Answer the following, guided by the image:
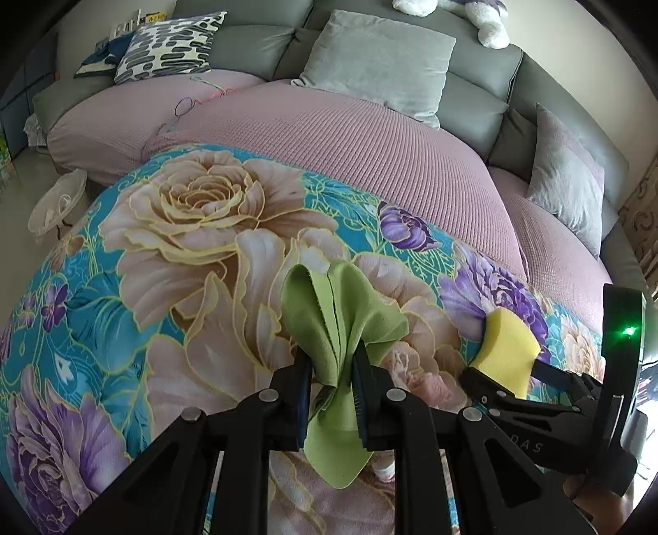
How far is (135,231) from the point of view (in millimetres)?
185

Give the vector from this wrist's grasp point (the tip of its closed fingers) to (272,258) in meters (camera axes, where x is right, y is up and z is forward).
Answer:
(-0.047, 0.056, 0.079)

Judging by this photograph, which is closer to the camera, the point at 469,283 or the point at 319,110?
the point at 469,283

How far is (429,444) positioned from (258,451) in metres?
0.046

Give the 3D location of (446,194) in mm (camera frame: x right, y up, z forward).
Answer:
(190, 144, 359)

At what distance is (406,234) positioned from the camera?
0.270 meters

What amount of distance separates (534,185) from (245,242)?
765 millimetres

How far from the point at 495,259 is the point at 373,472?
0.357m

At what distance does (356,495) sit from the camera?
131 millimetres

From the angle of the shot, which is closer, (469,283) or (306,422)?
(306,422)

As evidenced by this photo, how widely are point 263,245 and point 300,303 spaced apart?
0.119 metres

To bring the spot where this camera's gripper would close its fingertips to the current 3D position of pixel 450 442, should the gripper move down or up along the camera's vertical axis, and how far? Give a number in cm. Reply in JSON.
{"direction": "down", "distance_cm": 1.7}

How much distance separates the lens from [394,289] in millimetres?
226

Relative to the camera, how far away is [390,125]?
44.6cm

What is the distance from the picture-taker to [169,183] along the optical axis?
22.9 centimetres

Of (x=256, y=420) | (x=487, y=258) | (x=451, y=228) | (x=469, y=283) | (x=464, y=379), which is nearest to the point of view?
(x=256, y=420)

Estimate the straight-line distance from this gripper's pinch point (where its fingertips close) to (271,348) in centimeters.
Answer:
5.8

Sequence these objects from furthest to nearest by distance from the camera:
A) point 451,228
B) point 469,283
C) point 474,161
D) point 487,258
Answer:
point 474,161 > point 451,228 > point 487,258 > point 469,283

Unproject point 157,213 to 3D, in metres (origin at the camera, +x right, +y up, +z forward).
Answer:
(-0.169, 0.069, 0.202)

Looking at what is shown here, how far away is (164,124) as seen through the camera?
0.363 metres

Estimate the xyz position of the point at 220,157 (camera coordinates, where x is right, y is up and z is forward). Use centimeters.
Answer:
(-13.9, 16.2, 27.6)

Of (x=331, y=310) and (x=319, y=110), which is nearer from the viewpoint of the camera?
(x=331, y=310)

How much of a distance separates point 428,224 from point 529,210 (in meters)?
0.452

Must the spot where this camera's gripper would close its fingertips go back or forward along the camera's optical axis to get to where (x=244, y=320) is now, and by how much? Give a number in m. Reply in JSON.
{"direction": "forward", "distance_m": 0.045}

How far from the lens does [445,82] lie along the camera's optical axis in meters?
0.526

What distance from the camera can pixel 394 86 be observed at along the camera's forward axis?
19.07 inches

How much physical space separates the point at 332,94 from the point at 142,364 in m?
0.654
